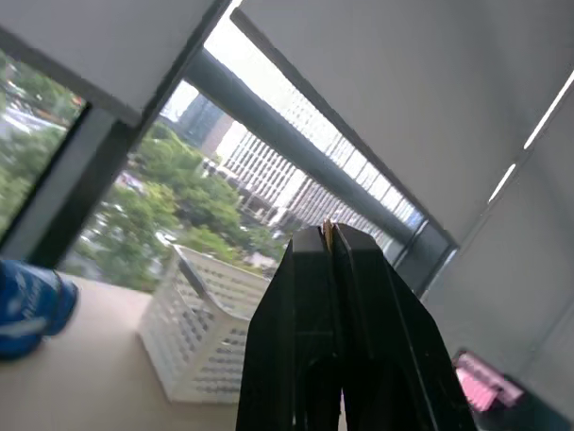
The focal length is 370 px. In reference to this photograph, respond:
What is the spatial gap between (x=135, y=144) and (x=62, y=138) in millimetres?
211

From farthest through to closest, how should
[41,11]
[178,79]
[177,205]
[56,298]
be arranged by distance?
[177,205], [178,79], [41,11], [56,298]

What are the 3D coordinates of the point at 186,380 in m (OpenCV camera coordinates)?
(-0.116, 0.192, 0.425)

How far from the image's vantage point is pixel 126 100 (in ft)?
2.117

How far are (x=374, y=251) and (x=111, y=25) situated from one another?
2.210ft

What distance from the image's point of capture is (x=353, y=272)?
0.070 metres

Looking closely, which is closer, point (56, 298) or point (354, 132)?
point (56, 298)

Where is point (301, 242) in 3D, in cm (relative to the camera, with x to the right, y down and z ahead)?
(0.3, 0.6, 8.2)

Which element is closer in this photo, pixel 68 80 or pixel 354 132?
pixel 68 80

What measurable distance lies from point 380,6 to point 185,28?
50.9 cm

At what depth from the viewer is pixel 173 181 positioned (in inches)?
37.41

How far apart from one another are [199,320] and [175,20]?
0.523 meters

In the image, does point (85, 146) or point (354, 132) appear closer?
point (85, 146)

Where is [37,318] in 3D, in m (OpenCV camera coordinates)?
(-0.244, 0.102, 0.359)

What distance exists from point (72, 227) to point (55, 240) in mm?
38

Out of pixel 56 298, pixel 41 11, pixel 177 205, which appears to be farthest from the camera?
pixel 177 205

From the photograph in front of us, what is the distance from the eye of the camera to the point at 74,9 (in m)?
0.552

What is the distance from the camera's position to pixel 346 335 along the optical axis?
0.065m

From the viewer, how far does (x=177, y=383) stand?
42.7cm

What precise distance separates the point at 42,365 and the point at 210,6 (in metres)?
0.625

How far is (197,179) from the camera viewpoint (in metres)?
0.990

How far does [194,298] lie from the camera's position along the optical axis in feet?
1.439

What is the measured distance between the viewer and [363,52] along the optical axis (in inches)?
36.29
